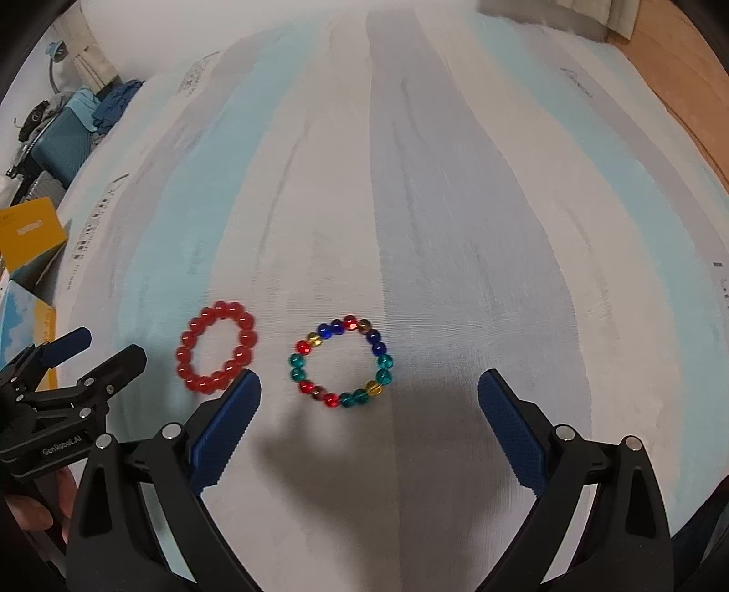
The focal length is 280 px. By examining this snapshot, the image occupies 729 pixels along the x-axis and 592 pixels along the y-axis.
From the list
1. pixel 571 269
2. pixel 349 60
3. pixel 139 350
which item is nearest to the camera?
pixel 139 350

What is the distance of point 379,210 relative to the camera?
230 millimetres

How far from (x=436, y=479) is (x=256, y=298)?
0.181 metres

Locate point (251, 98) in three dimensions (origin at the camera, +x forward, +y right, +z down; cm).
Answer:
(38.1, -21.8, -35.9)

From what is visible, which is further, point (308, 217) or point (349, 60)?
point (349, 60)

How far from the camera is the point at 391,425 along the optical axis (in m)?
0.160

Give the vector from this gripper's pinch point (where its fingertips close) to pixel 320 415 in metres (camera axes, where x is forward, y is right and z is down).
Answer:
(0.037, -0.034, 0.040)

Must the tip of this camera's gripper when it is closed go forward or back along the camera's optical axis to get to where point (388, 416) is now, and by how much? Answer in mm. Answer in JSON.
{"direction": "forward", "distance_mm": 34}

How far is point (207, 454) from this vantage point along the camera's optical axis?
0.063 meters

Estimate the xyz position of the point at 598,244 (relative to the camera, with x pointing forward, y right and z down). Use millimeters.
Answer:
(198, 214, -49)

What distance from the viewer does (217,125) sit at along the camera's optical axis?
1.161 ft

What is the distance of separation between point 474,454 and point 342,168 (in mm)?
270

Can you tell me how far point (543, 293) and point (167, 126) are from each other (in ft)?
2.358

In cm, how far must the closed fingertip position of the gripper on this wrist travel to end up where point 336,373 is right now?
5.5

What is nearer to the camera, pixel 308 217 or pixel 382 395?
pixel 382 395

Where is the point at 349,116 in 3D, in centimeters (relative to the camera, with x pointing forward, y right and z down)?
(31.1, -2.9, -23.5)

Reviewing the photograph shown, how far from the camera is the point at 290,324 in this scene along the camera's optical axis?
7.61 inches

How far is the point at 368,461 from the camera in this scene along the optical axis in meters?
0.153

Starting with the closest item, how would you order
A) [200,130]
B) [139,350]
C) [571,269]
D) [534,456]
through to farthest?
[534,456] < [139,350] < [571,269] < [200,130]

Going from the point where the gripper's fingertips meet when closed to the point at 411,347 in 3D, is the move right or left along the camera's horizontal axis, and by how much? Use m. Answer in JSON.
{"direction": "right", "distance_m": 0.024}

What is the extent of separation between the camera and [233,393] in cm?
9.0

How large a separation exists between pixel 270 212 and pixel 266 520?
25.6 centimetres

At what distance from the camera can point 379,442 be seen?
6.17 inches

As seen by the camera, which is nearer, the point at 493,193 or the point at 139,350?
the point at 139,350

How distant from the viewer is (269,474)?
0.152 metres

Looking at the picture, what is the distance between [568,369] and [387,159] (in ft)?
0.820

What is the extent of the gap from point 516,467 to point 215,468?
0.097 metres
